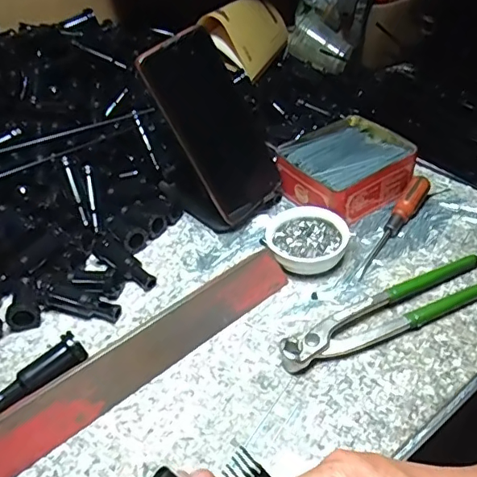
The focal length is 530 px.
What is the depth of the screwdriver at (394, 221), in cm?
49.7
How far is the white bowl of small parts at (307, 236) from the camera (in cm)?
47.6
